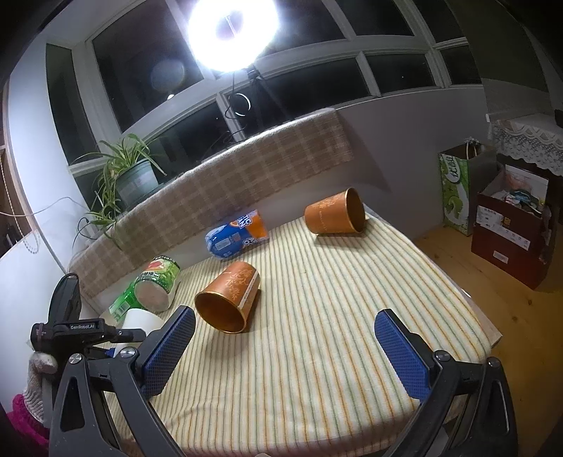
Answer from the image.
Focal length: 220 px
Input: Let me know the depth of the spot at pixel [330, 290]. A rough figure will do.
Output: Roughly 26 cm.
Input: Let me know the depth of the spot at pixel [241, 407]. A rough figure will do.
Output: Roughly 17 cm.
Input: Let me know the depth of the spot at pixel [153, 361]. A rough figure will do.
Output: Roughly 7 cm.
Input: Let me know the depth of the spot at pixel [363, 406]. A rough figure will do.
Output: Roughly 13 cm.
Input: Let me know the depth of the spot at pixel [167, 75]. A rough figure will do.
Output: Roughly 82 cm.
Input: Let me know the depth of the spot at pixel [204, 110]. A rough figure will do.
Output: Roughly 98 cm.
